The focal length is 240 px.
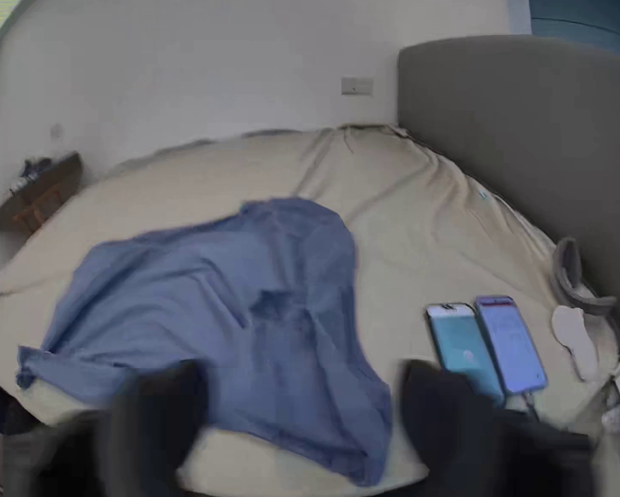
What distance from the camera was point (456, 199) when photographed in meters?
0.569

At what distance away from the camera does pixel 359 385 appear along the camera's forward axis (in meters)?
0.235

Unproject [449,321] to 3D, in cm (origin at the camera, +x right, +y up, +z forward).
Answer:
(19.4, -9.8, 29.0)

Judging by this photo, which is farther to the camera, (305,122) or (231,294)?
(305,122)

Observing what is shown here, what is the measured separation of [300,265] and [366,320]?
0.144 m

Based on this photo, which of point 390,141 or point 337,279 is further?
point 390,141

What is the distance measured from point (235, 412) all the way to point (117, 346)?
22.9 cm

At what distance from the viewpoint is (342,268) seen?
0.388 m

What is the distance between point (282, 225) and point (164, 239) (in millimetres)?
276

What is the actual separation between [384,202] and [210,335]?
47.1 cm

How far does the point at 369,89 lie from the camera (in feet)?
3.887

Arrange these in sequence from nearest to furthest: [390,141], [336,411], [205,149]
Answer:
1. [336,411]
2. [390,141]
3. [205,149]

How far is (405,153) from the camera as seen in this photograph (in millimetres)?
882

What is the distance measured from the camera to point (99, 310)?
0.328 metres

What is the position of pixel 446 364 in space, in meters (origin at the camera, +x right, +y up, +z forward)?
(0.168, -0.138, 0.242)

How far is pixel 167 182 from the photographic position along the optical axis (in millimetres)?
813

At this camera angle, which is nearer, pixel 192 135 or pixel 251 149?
pixel 251 149

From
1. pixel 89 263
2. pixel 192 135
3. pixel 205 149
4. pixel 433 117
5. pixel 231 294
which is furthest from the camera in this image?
pixel 192 135

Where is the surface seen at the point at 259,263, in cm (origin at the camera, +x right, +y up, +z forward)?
(-8.7, -2.6, 40.9)

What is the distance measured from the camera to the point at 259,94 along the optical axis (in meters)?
1.178

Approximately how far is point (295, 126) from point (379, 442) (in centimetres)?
146.2

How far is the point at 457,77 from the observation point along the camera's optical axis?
0.623 m

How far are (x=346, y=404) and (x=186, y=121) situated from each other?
1580 mm
